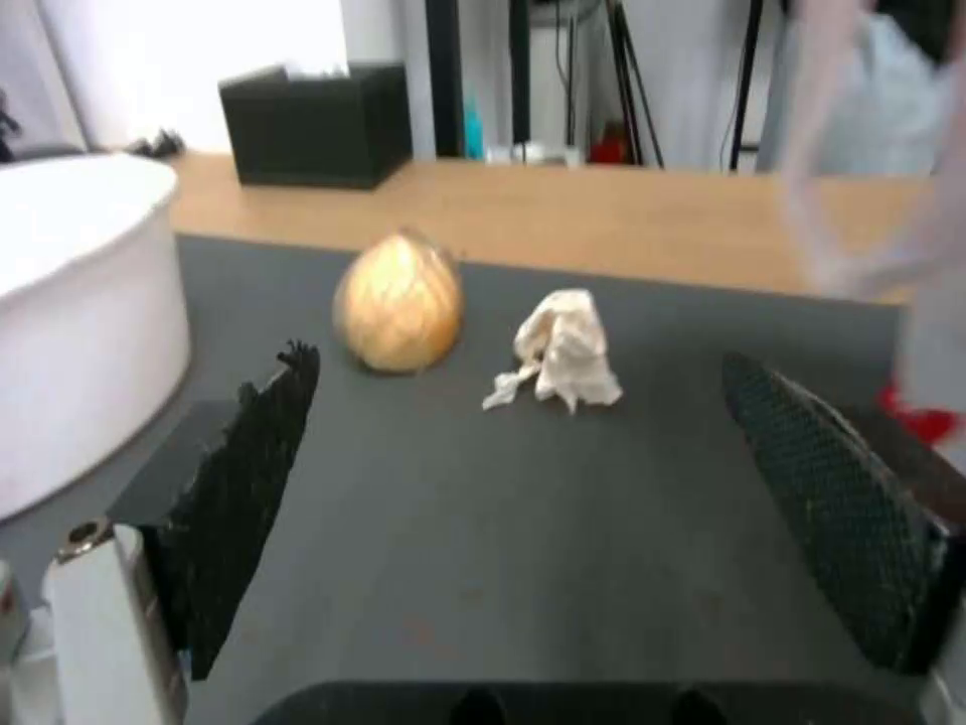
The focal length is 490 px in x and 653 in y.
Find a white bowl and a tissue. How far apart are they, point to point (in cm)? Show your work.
White bowl: at (96, 340), depth ≈ 24.8 cm
Tissue: at (561, 340), depth ≈ 27.3 cm
Difference in the image plane ≈ 24.3 cm
Depth difference = 27.3 − 24.8 = 2.5 cm
Total distance = √(difference in the image plane² + depth difference²) = √(24.3² + 2.5²) = 24.4 cm
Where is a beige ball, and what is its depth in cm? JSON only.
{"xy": [397, 305], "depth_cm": 30.0}
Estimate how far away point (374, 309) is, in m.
0.30
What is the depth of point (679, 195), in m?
0.52
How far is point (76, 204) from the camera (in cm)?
36.2
